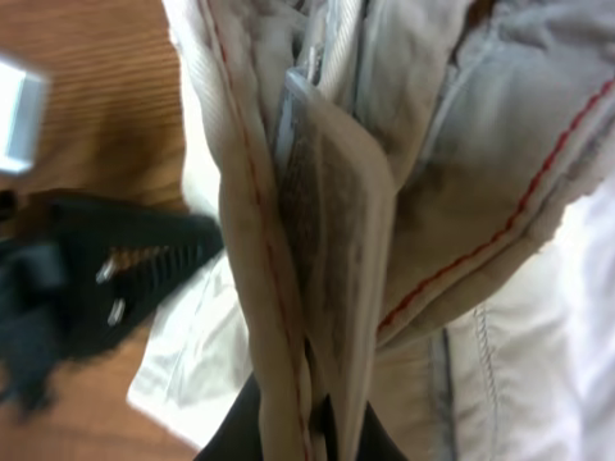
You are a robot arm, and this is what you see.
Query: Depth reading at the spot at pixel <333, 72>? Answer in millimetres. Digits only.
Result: 192
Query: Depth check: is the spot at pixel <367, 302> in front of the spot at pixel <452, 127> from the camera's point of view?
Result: Yes.
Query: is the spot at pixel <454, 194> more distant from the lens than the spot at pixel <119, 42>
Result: No.
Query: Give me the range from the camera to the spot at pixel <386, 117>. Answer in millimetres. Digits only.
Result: 192
